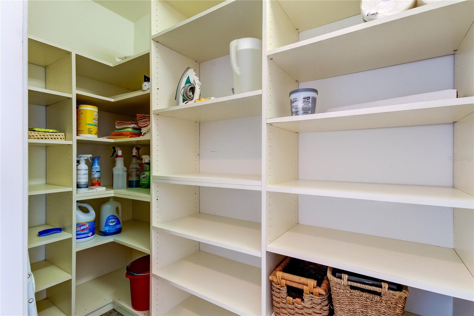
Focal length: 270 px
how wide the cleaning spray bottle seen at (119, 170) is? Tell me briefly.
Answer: Somewhere near 10 cm.
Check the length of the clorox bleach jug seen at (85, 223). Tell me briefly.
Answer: 24 cm end to end.
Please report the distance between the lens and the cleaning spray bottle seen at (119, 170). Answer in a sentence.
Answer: The cleaning spray bottle seen at (119, 170) sits about 184 cm away.
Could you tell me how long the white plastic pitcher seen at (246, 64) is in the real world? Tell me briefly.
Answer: About 26 cm, I think.
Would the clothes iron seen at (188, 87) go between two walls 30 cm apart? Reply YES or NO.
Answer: YES
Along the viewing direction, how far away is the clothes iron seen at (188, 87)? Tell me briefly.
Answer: About 145 cm from the camera.
